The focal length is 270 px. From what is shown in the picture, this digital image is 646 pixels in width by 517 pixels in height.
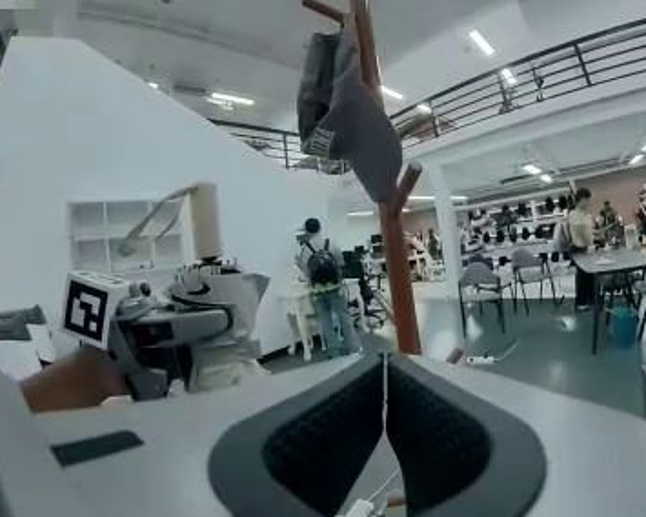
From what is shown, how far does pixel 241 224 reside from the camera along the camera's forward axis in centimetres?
317.4

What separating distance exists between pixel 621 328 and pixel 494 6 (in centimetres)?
531.6

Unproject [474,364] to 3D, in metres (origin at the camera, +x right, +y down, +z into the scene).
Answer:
(1.299, 1.002, 2.164)

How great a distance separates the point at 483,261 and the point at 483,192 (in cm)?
433.1

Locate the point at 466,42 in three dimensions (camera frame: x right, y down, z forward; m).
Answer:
(2.993, -4.835, 4.418)

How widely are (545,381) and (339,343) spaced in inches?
84.59

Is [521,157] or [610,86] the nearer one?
[610,86]

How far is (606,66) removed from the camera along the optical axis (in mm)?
1889

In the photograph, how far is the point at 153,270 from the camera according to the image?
2.46 metres

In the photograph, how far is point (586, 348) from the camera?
66.60 inches

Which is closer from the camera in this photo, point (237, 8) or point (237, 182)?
point (237, 182)

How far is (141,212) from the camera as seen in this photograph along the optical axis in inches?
95.58

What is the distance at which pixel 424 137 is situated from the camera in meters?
4.79

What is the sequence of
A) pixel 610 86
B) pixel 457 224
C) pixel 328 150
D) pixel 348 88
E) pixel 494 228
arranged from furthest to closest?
pixel 457 224 → pixel 494 228 → pixel 610 86 → pixel 328 150 → pixel 348 88

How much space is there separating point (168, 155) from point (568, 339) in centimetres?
438.0

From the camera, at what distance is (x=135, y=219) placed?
2397 millimetres

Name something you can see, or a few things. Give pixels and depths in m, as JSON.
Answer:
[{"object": "dark garment", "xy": [343, 121], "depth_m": 0.310}]

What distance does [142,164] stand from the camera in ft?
8.04
